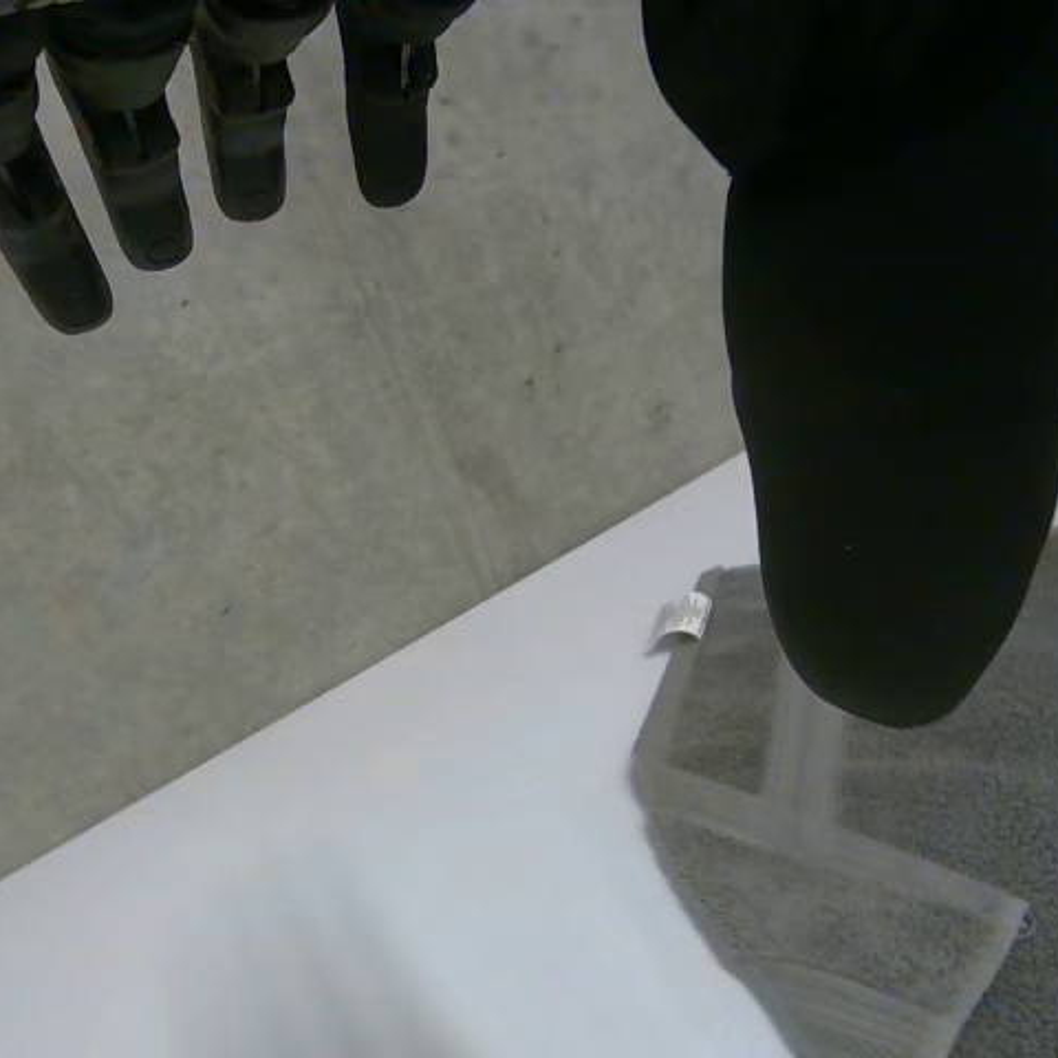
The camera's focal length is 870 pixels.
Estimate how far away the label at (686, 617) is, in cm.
61.7
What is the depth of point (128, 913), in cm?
52.9
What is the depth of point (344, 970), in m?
0.421
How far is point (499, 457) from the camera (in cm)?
73.0
